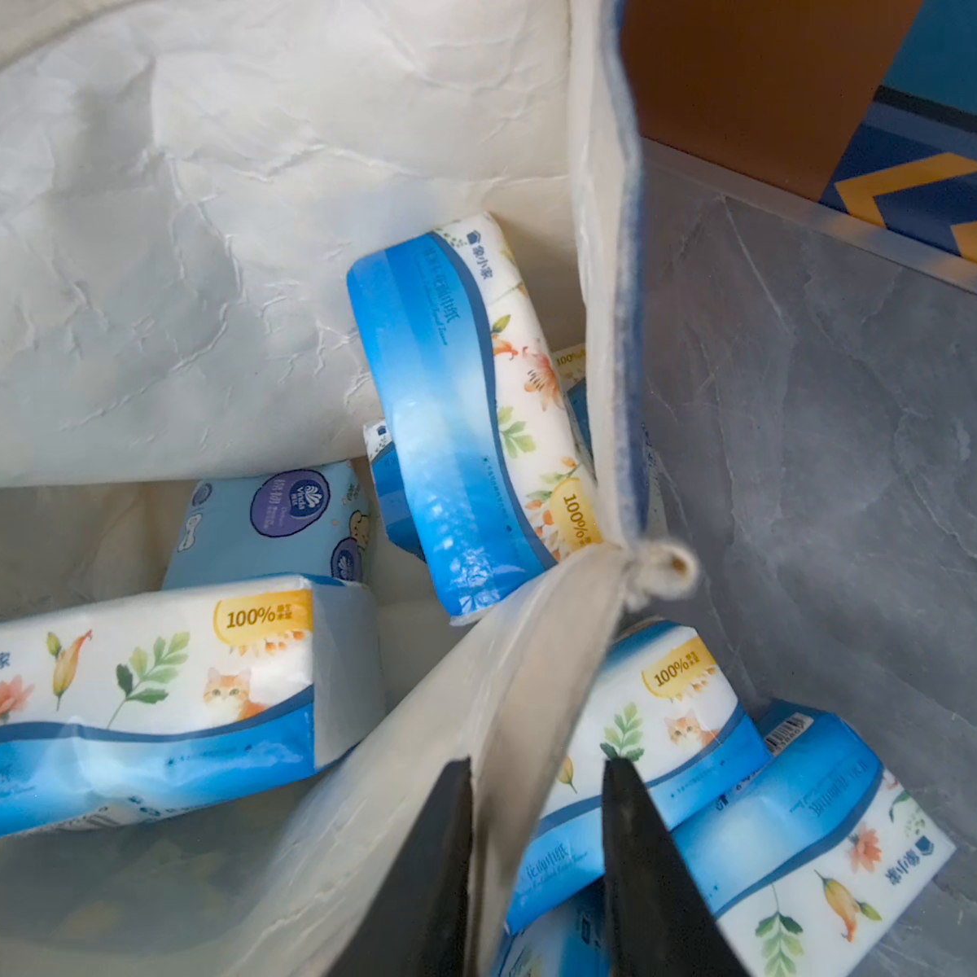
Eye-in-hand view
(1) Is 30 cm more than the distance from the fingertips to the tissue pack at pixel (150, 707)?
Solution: yes
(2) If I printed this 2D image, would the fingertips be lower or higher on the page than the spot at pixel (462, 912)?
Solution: Higher.
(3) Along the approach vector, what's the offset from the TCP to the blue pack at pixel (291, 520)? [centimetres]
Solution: About 19.1 cm.
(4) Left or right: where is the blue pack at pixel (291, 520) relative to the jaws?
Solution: Left!
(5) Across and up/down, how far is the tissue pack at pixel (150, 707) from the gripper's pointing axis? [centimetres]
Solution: Left: 12.1 cm / down: 4.7 cm.
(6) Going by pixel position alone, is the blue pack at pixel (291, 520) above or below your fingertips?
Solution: Above.
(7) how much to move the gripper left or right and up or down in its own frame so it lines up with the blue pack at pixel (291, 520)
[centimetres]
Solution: Left: 13.6 cm / down: 6.4 cm.
